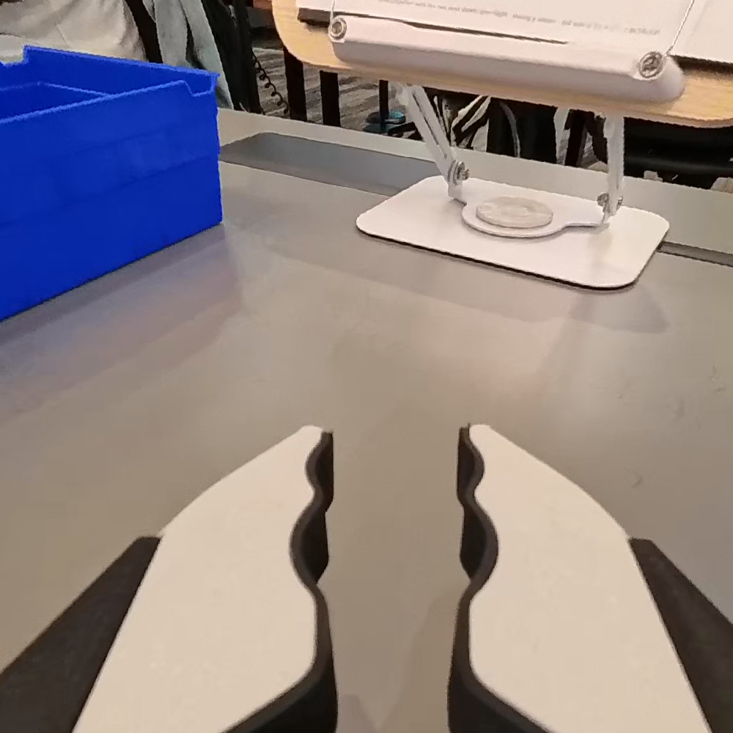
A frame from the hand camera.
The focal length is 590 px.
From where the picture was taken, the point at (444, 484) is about 25.5 cm away.
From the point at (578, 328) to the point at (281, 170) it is 38.9 cm.
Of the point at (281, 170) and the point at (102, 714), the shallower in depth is the point at (102, 714).
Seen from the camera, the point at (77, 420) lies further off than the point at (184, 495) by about 4.7 cm.
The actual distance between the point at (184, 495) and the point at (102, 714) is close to 19.7 cm.
